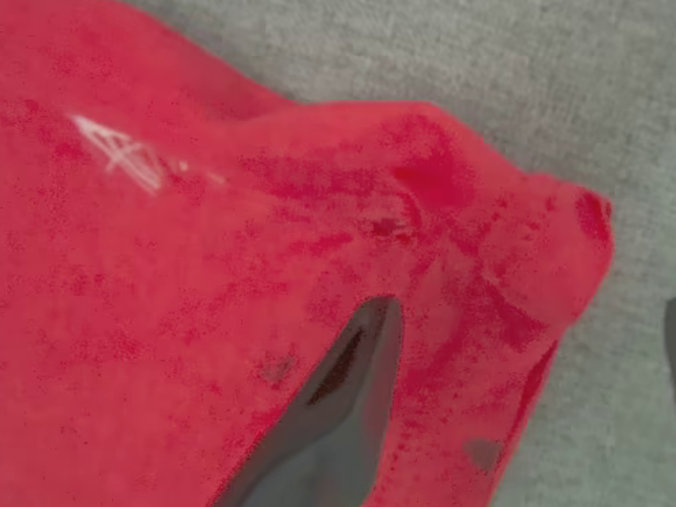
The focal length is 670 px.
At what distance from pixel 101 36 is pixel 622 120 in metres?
0.084

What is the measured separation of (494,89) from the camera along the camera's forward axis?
11.3cm

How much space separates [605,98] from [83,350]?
10.1 centimetres

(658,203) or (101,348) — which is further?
(101,348)

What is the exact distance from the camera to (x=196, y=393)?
0.128 m

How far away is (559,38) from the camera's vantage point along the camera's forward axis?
110mm

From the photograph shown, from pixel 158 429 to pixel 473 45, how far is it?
88 mm

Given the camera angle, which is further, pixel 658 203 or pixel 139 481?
pixel 139 481

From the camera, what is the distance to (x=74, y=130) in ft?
0.404

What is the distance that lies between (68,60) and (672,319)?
0.101 m

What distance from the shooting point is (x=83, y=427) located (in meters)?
0.133

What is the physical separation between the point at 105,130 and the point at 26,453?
6.1cm

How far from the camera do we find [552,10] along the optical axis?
11.0 centimetres

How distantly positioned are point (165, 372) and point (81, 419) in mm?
18

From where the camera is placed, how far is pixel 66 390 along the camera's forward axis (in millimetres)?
133

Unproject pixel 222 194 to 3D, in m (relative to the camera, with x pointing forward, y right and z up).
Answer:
(0.120, -0.018, 0.010)

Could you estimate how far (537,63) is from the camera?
111mm

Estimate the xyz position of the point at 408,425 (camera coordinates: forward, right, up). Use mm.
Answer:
(122, 12, -31)

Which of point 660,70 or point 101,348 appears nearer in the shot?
point 660,70

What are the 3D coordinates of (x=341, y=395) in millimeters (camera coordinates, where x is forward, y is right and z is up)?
(87, 1, -18)

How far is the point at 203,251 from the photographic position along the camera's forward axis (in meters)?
0.123
